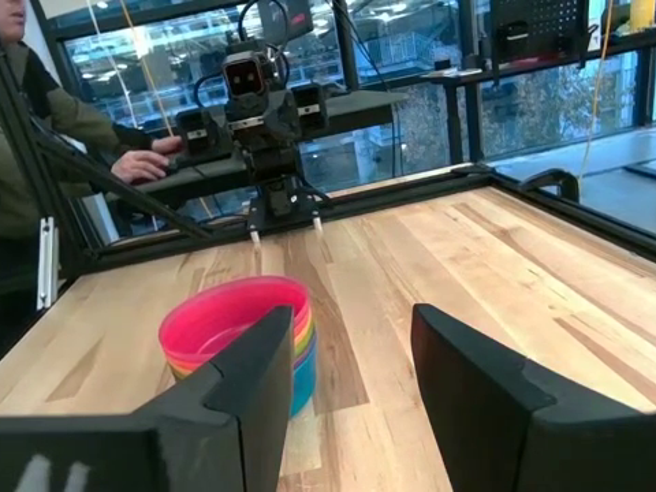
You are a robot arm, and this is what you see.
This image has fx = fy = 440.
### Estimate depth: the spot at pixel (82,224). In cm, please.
It's 75.0 centimeters away.

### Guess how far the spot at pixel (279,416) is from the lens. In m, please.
0.085 meters or so.

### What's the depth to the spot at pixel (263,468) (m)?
Maybe 0.072 meters.

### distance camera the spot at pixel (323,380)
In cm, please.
The depth is 38.0 centimeters.

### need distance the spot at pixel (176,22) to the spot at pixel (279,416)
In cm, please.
My estimate is 367.0 centimeters.

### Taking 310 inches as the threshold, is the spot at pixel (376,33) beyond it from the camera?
no

